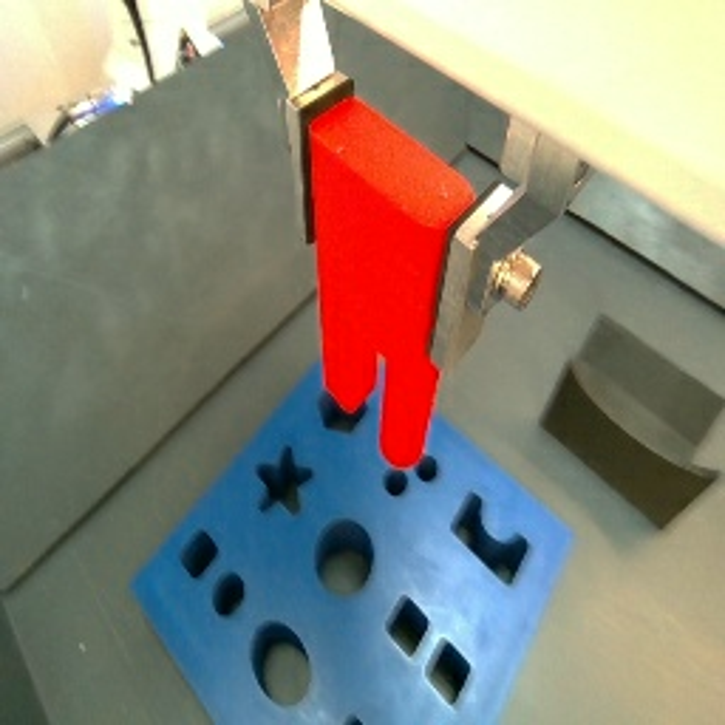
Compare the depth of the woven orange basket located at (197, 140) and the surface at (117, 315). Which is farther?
Not visible.
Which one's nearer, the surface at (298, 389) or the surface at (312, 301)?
The surface at (298, 389).
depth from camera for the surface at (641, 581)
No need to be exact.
Approx. 14 inches.
